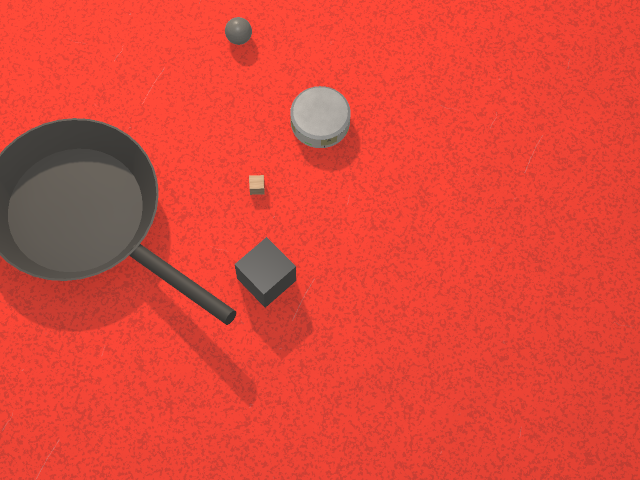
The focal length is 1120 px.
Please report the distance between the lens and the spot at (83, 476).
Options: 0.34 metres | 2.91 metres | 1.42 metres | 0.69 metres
1.42 metres
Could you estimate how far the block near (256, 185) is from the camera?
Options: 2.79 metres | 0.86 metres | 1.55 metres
1.55 metres
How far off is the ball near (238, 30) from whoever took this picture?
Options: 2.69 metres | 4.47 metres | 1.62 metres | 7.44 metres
1.62 metres
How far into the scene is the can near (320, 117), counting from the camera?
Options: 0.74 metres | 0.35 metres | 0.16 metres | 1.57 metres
1.57 metres
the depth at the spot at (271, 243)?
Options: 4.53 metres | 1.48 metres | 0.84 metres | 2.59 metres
1.48 metres
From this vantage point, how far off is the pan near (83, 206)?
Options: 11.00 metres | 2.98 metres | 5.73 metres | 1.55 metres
1.55 metres
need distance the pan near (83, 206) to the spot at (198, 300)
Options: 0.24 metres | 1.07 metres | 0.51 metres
0.24 metres
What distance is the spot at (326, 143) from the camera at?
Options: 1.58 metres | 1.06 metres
1.58 metres
